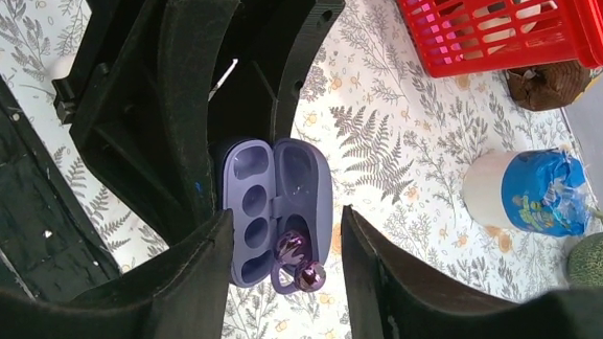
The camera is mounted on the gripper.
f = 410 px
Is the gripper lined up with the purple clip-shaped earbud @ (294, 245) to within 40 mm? Yes
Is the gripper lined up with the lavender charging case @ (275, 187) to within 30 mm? Yes
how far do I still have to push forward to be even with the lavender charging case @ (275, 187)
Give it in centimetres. 2.4 cm along the approach axis.
